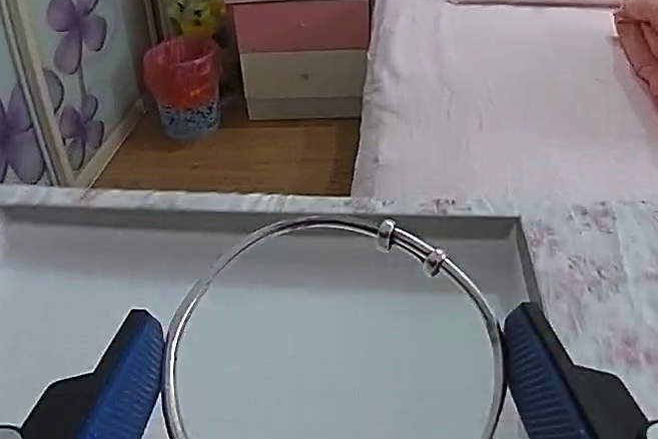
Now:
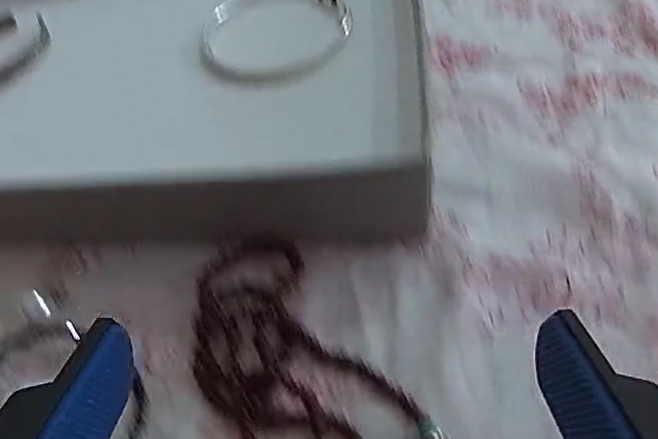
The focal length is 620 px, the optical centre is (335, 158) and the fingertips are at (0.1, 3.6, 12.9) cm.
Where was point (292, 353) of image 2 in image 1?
out of view
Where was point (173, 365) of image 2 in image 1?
out of view
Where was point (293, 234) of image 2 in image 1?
out of view
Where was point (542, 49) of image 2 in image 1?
[649, 403]
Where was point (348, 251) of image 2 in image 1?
out of view
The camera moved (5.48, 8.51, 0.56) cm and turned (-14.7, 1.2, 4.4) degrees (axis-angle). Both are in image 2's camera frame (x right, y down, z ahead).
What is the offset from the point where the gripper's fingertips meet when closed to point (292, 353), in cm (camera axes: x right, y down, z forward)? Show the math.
In image 1: out of view, so can't triangulate
Estimated depth ≈ 16.8 cm
Right of the camera ≈ -1.2 cm
Down from the camera ≈ 5.5 cm
Offset = (right, down, depth) - fingertips = (-1.2, 5.5, 16.8) - (0.1, 3.6, 12.9) = (-1.3, 1.9, 3.9) cm
Is that point where the fingertips would close? no
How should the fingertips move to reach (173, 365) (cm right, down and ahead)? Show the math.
In image 1: out of view, so can't triangulate
Estimated depth ≈ 17.1 cm
Right of the camera ≈ -4.8 cm
Down from the camera ≈ 6.1 cm
Offset = (right, down, depth) - fingertips = (-4.8, 6.1, 17.1) - (0.1, 3.6, 12.9) = (-4.9, 2.5, 4.2) cm
Is that point where the fingertips would close? no
